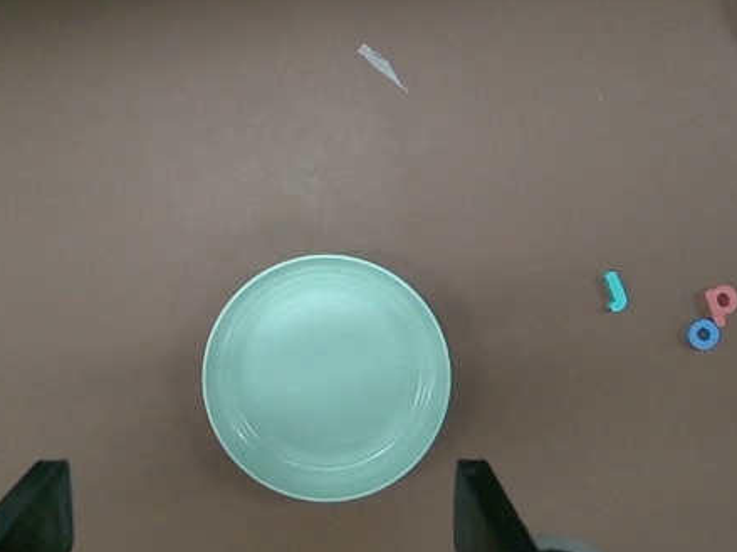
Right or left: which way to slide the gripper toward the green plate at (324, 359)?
Right, judging by the image.
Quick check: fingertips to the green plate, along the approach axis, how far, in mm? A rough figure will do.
370 mm or so.
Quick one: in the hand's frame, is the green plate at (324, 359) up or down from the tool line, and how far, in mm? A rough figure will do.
Shift 79 mm down.
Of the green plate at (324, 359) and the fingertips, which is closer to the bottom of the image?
The fingertips are nearer the bottom of the image than the green plate at (324, 359).
